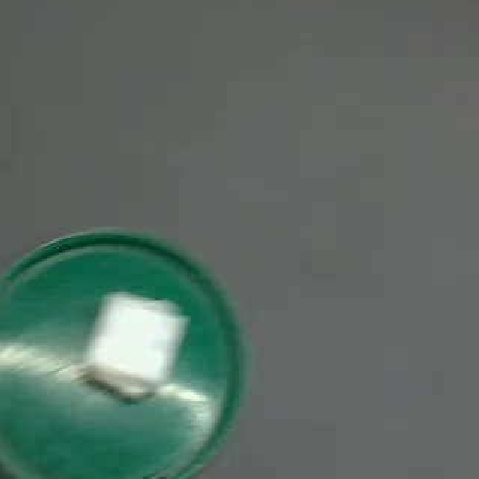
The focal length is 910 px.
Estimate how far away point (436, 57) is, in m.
0.384
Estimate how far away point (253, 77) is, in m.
0.355
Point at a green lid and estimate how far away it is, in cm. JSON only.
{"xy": [38, 448], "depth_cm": 27.4}
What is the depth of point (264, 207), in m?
0.332
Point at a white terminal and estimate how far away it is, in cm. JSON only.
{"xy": [136, 342], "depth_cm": 29.3}
